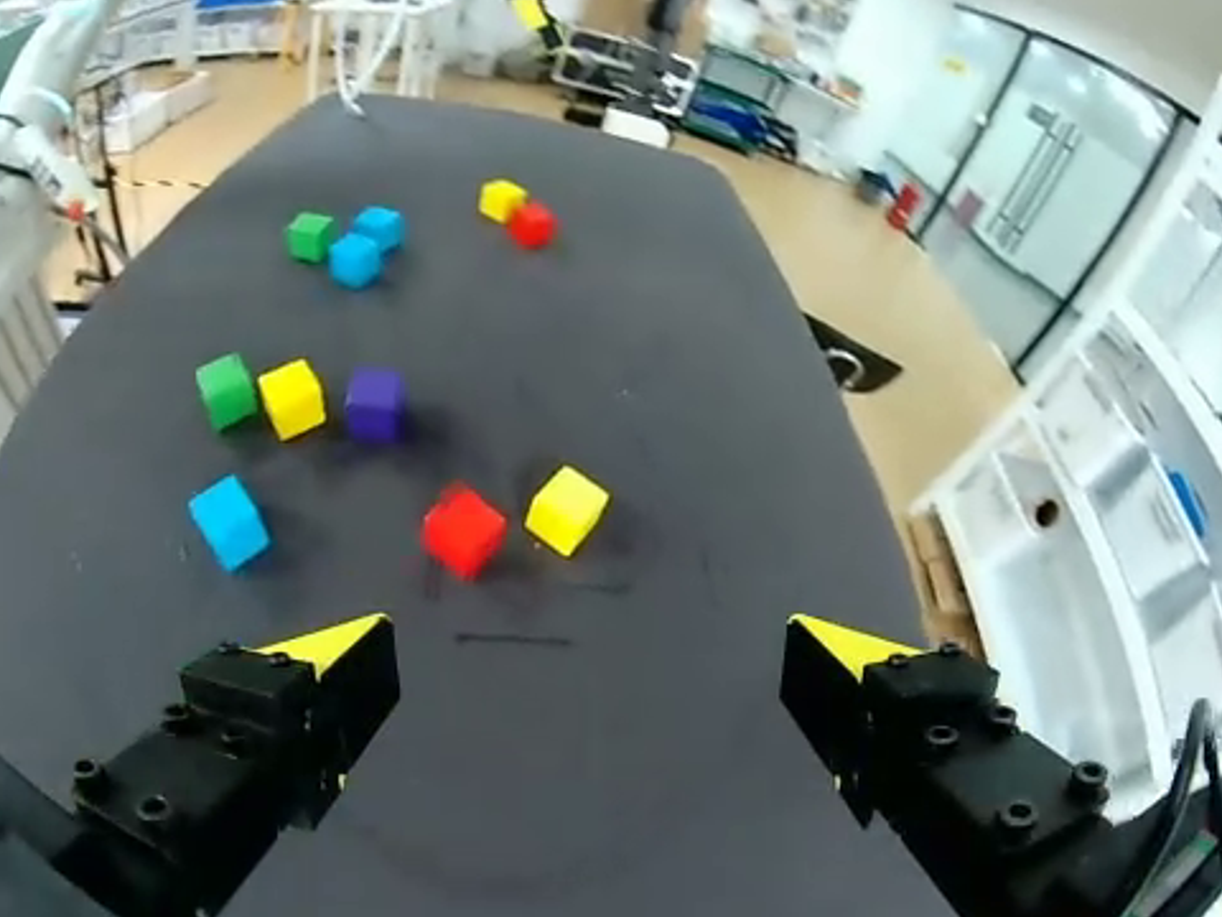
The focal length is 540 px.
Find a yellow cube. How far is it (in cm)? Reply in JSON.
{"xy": [568, 505], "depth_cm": 27.9}
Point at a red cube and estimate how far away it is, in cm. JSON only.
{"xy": [467, 531], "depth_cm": 25.1}
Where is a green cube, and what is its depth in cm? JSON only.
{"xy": [227, 390], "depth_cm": 25.6}
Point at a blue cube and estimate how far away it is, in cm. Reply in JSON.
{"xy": [227, 518], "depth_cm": 20.9}
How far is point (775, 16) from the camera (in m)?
3.317
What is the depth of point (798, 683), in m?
0.098
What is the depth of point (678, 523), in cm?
33.0
